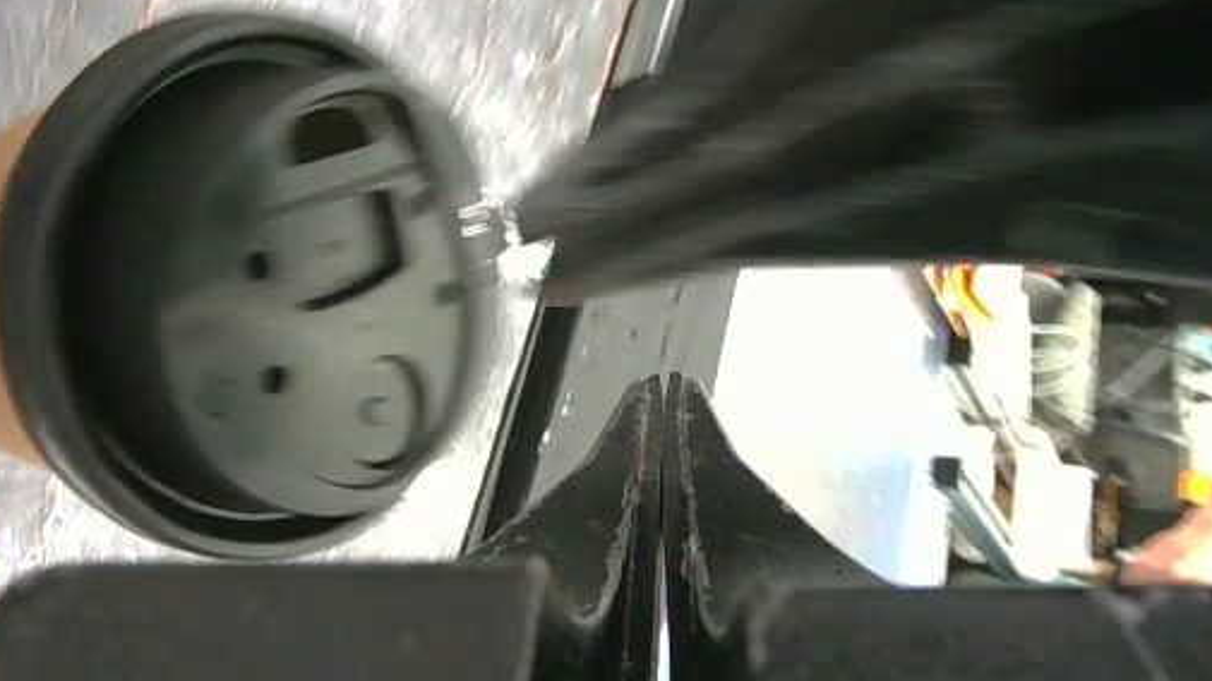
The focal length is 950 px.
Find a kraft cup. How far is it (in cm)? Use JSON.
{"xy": [198, 288], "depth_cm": 12.5}
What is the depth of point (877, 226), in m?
0.104
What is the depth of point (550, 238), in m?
0.130
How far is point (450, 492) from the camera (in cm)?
31.5
